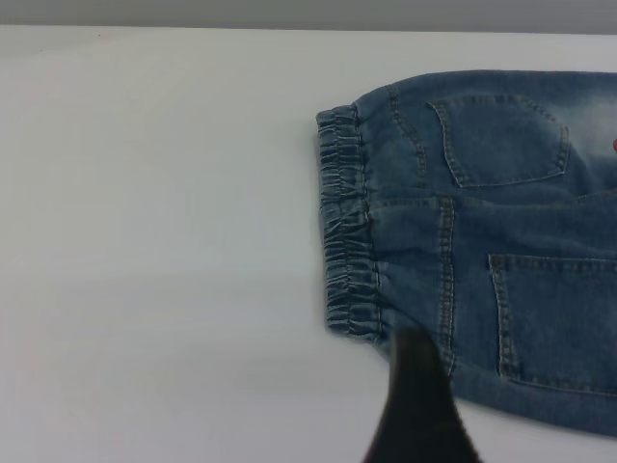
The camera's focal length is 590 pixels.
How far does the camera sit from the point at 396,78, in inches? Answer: about 26.7 inches
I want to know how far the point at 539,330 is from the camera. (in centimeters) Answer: about 46.4 centimeters
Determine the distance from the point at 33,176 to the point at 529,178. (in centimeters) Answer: about 46.9 centimeters
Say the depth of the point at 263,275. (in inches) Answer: about 19.7 inches
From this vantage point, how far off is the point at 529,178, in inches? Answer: about 22.5 inches
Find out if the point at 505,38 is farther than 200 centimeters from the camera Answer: no
